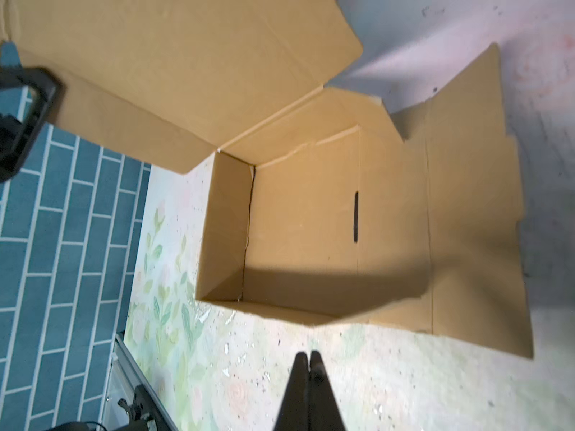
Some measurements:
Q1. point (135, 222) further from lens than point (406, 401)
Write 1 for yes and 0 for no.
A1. 1

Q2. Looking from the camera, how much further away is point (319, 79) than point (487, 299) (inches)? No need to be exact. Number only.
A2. 2

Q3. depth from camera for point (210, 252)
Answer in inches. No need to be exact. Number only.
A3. 10

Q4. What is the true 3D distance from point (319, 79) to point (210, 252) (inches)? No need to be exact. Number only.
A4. 7

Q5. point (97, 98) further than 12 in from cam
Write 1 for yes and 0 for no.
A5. 0

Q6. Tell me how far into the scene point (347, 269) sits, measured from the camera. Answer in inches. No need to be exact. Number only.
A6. 7

